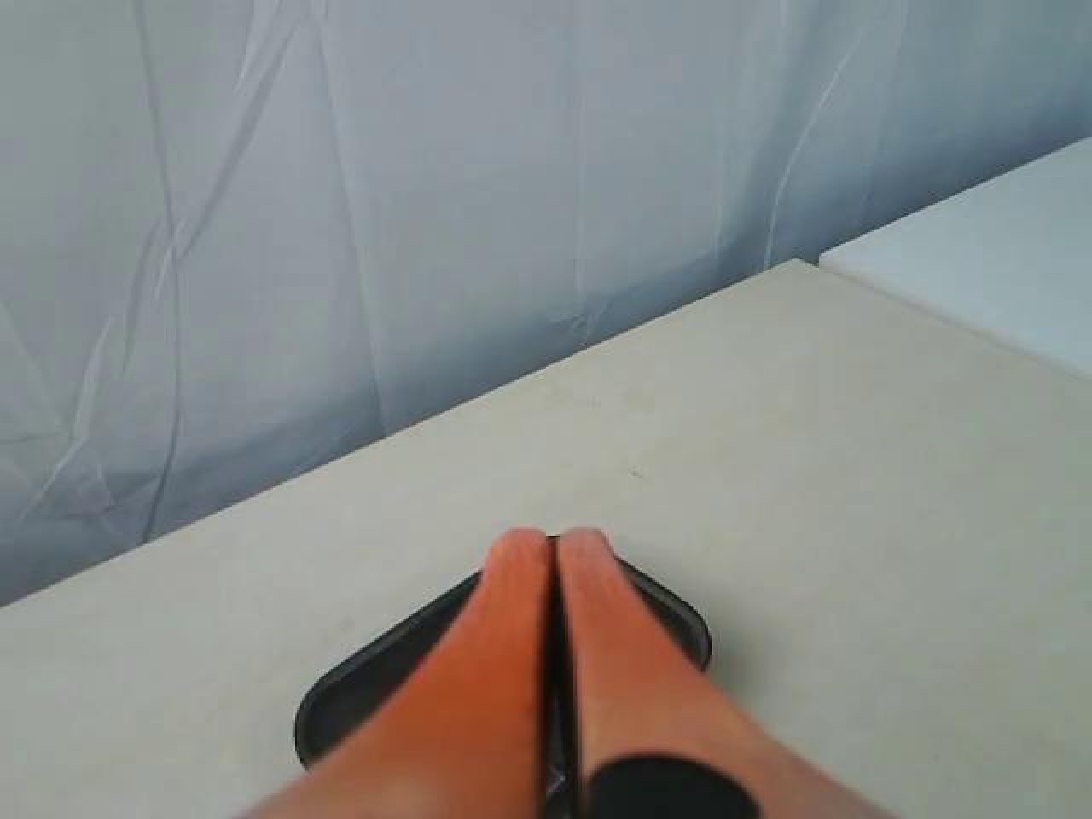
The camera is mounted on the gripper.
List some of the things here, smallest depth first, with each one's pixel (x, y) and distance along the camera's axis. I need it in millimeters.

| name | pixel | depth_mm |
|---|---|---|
| black plastic tray | [345, 697] | 499 |
| white plastic curtain | [246, 246] | 660 |
| white board | [1009, 258] | 1054 |

